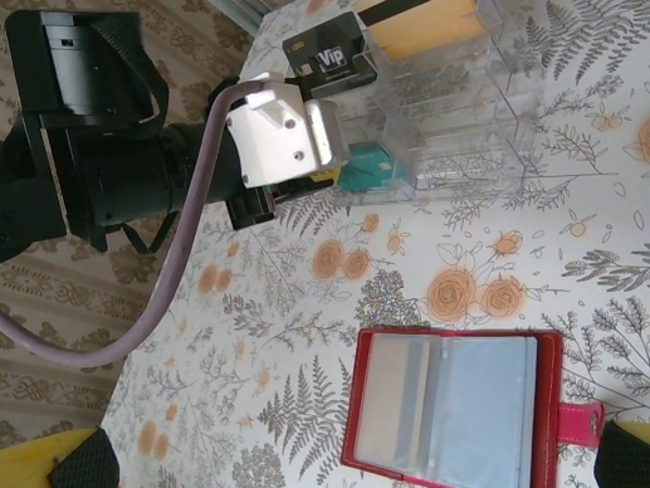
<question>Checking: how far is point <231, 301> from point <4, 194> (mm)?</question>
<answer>~319 millimeters</answer>
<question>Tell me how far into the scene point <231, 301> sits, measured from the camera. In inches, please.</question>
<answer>~22.2 inches</answer>
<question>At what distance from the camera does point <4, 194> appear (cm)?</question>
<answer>~26.4 centimeters</answer>
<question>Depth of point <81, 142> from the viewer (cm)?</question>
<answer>~29.1 centimeters</answer>
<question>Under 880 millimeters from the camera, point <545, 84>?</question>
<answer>yes</answer>
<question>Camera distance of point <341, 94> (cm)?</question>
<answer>~42.8 centimeters</answer>
